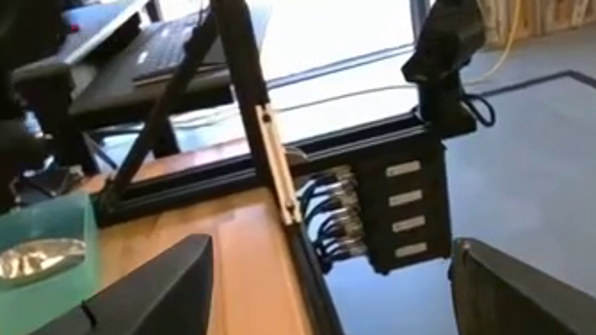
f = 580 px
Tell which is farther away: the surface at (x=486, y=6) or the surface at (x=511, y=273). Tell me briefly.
That's the surface at (x=486, y=6).
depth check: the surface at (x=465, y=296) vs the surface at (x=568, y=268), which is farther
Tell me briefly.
That would be the surface at (x=568, y=268).
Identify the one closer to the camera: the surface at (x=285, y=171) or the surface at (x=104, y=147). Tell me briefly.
It looks like the surface at (x=285, y=171) is nearer.
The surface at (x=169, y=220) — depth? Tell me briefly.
Close to 73.4 cm.
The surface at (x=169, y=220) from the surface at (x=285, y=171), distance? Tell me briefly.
Around 16.7 cm.
